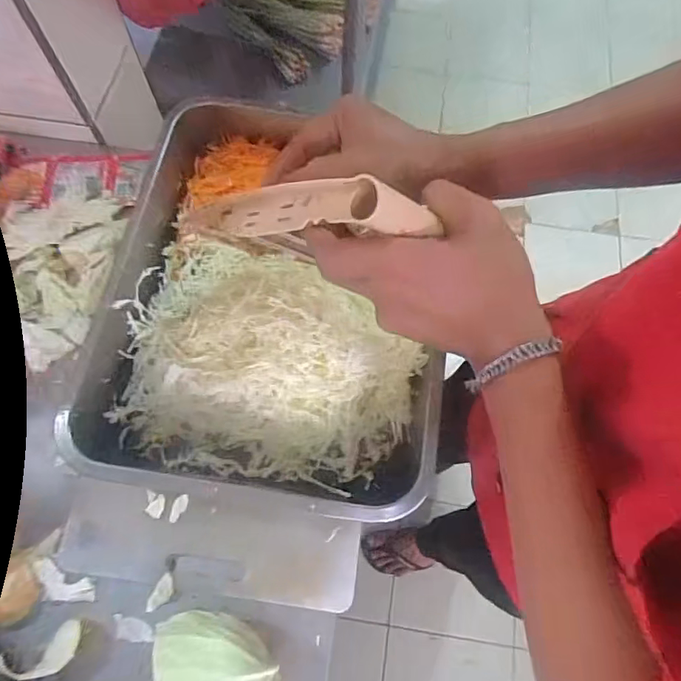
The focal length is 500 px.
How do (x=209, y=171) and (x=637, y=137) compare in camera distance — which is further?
(x=209, y=171)

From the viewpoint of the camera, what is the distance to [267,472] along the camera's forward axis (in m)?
0.498

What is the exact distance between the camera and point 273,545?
484mm

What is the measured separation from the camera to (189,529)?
0.486m

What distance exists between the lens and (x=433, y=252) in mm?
288

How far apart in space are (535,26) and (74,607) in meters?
2.708

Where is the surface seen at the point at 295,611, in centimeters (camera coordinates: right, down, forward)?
(-4.2, 25.0, 46.5)

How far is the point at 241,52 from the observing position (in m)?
1.045

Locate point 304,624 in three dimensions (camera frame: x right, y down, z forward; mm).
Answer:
(-33, 259, 460)

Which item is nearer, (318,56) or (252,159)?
(252,159)

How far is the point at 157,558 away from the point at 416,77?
205.8cm

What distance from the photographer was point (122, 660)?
45.4 centimetres

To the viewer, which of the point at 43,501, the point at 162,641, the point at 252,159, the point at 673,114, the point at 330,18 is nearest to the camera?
the point at 673,114

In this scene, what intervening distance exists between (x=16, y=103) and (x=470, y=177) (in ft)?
1.864

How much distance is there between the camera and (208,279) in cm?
54.9

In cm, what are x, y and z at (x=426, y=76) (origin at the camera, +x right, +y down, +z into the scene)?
(34.7, -106.6, 203.7)

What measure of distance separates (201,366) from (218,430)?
67 millimetres

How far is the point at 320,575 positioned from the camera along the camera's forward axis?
0.474m

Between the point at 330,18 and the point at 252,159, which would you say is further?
the point at 330,18

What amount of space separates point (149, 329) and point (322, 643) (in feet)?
1.133

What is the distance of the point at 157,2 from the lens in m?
0.613

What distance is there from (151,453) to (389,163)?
357mm

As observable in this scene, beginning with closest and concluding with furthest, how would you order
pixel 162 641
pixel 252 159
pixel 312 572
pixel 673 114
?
pixel 673 114, pixel 162 641, pixel 312 572, pixel 252 159
